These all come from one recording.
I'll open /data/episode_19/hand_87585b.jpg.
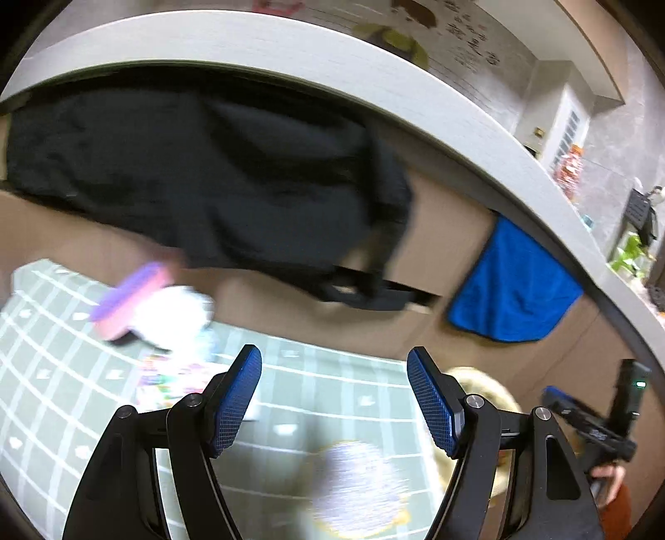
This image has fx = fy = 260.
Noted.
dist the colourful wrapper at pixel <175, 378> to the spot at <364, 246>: 245 mm
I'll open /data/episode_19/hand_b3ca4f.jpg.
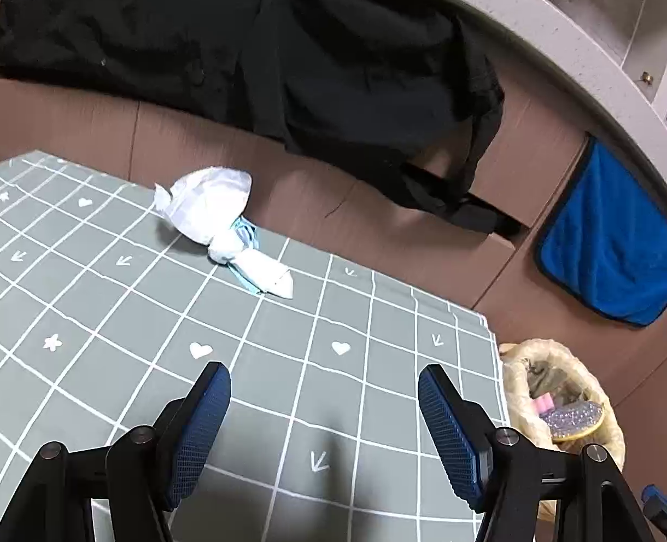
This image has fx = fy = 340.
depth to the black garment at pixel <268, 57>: 226 mm
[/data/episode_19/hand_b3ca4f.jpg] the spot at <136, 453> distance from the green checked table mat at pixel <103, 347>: 155 mm
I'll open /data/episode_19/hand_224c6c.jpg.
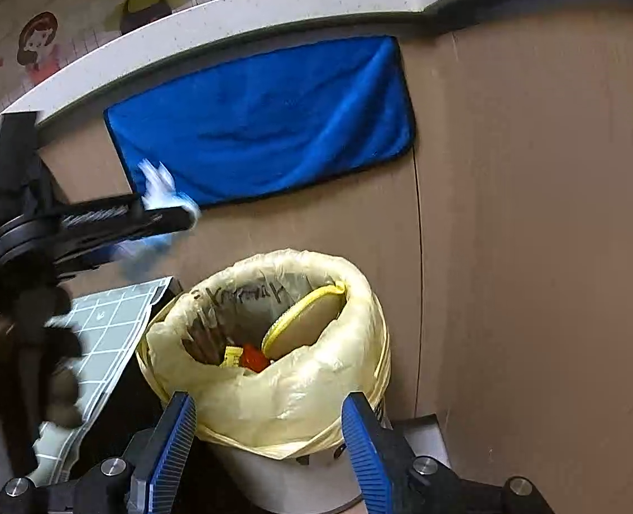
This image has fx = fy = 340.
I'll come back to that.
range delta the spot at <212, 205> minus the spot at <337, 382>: 158 mm
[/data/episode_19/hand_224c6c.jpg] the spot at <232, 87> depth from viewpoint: 357 mm
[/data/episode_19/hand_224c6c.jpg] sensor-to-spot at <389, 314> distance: 512 mm
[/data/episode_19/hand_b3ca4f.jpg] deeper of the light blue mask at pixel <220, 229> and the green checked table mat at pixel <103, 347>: the light blue mask
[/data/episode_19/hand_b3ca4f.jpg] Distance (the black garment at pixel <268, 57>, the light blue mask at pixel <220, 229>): 150 mm
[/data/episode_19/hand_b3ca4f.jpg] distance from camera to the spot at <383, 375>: 259 mm
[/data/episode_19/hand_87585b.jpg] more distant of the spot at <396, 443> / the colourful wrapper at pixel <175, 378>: the spot at <396, 443>
